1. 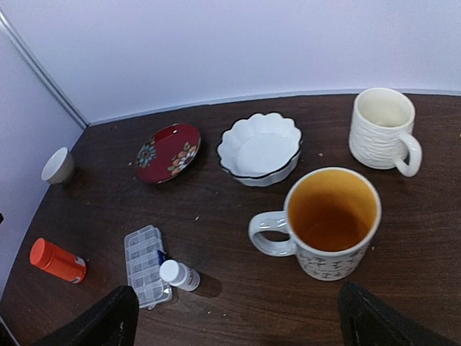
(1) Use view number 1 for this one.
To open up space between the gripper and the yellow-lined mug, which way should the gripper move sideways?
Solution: left
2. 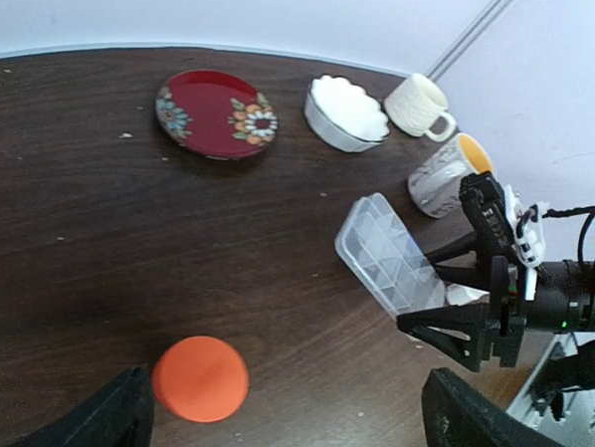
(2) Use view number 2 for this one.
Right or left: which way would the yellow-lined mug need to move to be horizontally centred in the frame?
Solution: left
